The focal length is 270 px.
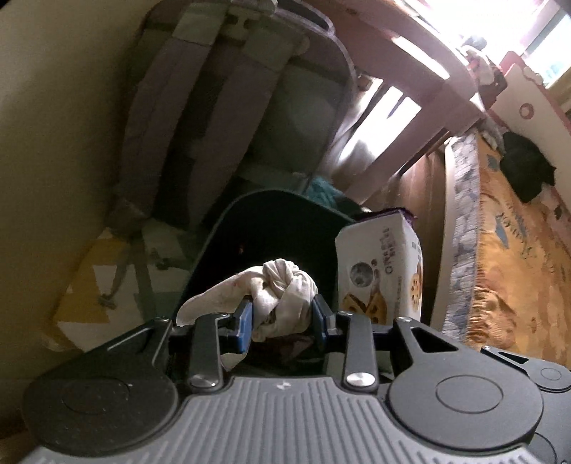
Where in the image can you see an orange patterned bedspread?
(518, 256)

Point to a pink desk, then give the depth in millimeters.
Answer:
(410, 54), 380 millimeters

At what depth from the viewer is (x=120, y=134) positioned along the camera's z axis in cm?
37.0

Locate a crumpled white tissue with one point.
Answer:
(282, 285)

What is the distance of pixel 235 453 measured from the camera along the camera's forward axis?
36 mm

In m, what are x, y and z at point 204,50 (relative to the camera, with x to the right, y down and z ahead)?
(-0.083, -0.201, 0.227)

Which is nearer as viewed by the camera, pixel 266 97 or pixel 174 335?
pixel 174 335

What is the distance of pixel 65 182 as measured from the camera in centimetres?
30.0

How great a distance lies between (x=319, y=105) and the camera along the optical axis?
282 mm

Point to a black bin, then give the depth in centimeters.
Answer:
(271, 221), 29.4 centimeters

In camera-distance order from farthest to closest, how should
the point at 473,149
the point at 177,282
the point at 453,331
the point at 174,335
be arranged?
the point at 473,149
the point at 453,331
the point at 177,282
the point at 174,335

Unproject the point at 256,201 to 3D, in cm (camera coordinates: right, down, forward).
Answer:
(-2.5, -3.7, 26.5)

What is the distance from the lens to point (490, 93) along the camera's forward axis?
36.45 inches

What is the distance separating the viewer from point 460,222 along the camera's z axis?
0.932 meters

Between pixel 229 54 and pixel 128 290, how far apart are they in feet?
1.412

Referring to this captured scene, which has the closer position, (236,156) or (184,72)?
(184,72)

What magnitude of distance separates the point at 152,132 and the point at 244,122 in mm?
120

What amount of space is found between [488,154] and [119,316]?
159.1cm

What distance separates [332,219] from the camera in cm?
28.0

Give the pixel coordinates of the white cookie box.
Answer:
(384, 265)

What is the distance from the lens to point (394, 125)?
151.4 centimetres

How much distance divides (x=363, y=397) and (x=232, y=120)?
1.002 ft
